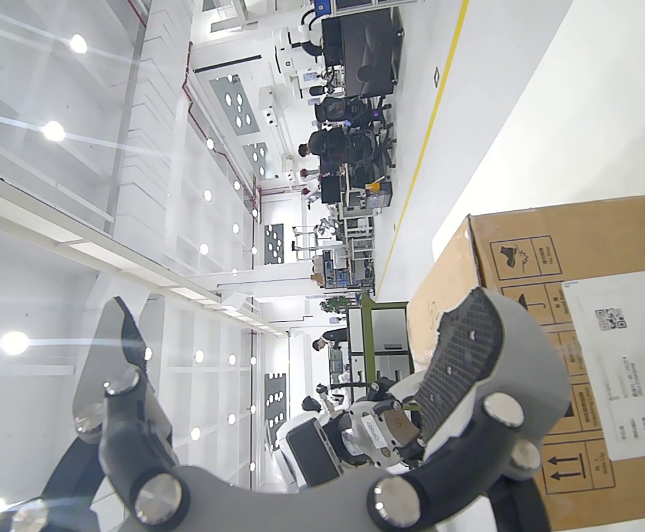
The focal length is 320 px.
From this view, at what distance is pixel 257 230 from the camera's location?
6.844 meters

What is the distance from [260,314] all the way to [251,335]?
1.899 feet

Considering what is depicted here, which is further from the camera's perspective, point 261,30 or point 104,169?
point 261,30

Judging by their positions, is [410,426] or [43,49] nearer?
[410,426]

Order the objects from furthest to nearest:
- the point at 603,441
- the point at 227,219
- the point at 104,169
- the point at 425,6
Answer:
1. the point at 227,219
2. the point at 104,169
3. the point at 425,6
4. the point at 603,441

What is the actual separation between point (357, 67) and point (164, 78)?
10.129 feet

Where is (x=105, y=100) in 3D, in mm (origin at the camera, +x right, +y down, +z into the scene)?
(-3018, -2313, 4103)

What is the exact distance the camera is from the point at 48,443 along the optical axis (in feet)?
10.772

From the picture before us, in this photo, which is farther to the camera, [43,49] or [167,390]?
[167,390]

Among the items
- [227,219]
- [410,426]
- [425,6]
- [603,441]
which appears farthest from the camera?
[227,219]

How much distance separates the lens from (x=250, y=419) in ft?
21.394

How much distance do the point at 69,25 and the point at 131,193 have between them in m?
2.152

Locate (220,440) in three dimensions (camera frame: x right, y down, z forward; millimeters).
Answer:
(-1976, 3336, 5643)

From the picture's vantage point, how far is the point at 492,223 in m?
0.277

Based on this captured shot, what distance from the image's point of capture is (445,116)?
2.606m

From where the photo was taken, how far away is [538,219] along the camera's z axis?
0.903ft

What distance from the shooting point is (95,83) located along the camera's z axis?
3.974 metres

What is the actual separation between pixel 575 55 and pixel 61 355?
199.34 inches

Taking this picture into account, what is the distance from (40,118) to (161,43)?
2.262 metres

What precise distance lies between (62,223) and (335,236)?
4333 millimetres

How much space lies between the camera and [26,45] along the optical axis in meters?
3.072

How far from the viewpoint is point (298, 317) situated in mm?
6526

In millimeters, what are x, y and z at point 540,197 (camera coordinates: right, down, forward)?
(285, -89, 434)
